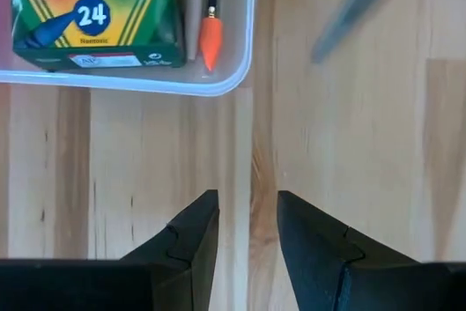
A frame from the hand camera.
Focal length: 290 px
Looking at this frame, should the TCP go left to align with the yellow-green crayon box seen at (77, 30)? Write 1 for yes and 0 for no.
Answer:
1
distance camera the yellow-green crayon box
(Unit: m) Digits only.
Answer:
0.119
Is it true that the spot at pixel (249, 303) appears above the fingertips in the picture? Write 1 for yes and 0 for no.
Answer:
0
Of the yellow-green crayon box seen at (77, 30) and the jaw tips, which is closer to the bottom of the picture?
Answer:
the jaw tips
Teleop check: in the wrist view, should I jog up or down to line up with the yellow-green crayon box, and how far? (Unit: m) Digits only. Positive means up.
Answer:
+0.064
